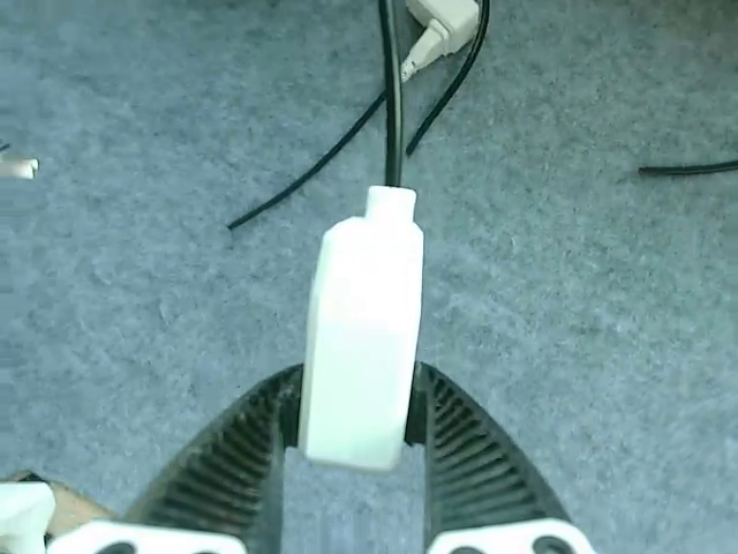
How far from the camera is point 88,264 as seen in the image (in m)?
0.307

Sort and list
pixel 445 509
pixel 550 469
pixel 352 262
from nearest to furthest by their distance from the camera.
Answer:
pixel 445 509
pixel 352 262
pixel 550 469

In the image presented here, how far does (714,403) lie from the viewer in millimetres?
283

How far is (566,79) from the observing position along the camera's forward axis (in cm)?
30.3

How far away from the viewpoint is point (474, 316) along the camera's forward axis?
293 millimetres

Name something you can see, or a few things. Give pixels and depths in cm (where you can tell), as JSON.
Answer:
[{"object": "white block", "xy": [363, 335], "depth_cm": 11.3}, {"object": "black lead", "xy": [392, 104]}]

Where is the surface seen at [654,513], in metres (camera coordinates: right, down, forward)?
(0.146, 0.126, 0.280)

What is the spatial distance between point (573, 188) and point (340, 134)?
0.138 metres

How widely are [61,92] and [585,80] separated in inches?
12.31

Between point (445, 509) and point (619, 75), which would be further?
point (619, 75)

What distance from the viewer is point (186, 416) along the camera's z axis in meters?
0.297

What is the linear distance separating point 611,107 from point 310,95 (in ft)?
0.573

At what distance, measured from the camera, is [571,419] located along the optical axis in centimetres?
28.6

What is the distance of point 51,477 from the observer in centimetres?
29.8

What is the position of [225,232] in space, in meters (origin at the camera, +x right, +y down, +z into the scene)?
(-0.092, -0.027, 0.304)

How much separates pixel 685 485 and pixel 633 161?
18.0 cm

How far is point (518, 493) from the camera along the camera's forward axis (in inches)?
3.46

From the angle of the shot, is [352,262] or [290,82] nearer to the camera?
[352,262]
